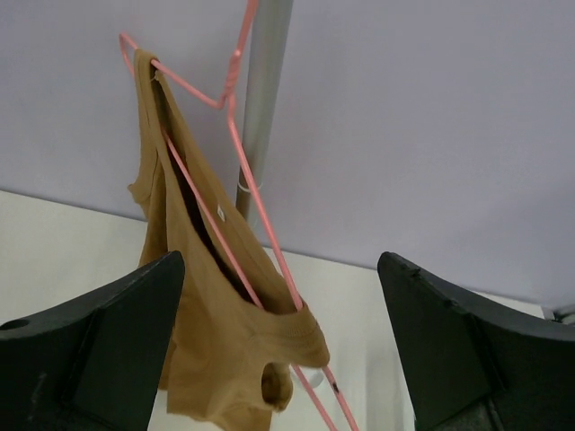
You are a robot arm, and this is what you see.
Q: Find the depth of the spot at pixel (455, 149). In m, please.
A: approx. 0.415 metres
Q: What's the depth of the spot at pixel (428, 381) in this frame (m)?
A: approx. 0.102 metres
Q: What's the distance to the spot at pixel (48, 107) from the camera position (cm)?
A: approx. 42.8 centimetres
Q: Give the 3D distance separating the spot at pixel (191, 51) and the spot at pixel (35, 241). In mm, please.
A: approx. 423 millimetres
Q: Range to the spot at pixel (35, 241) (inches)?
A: approx. 21.8 inches
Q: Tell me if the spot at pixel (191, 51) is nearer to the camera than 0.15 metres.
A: no
